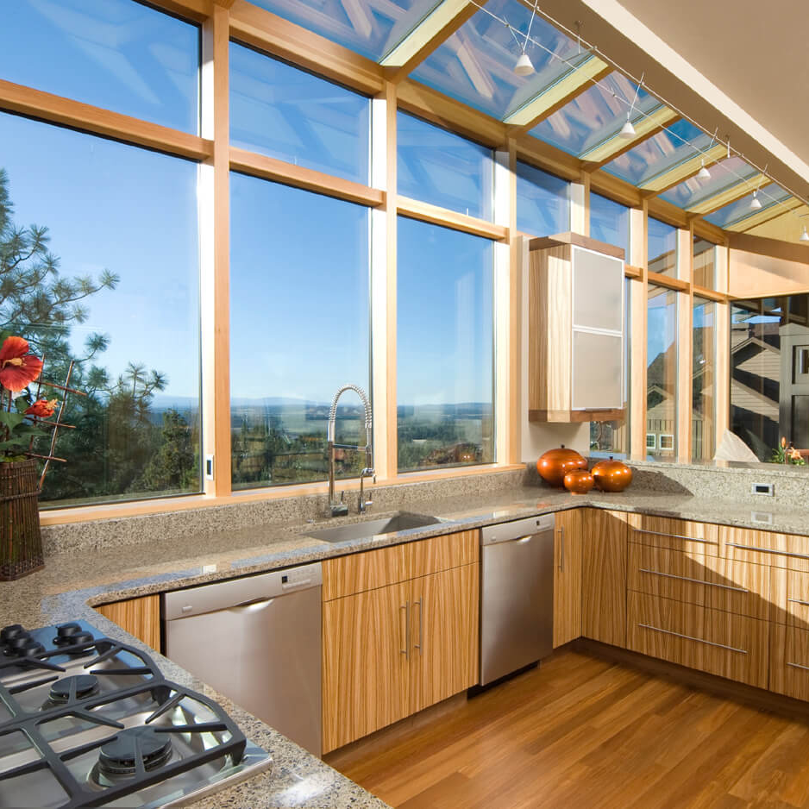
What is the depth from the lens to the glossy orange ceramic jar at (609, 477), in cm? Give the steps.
Edge pixels: (592, 475), (632, 475)
Actual span parallel to the image plane ≈ 23.4 cm
Span in pixels = 632 − 592 = 40 px
Focal length ≈ 670 px
Depth = focal length × actual span ÷ span in pixels = 670 × 23.4 ÷ 40 = 391.9 cm
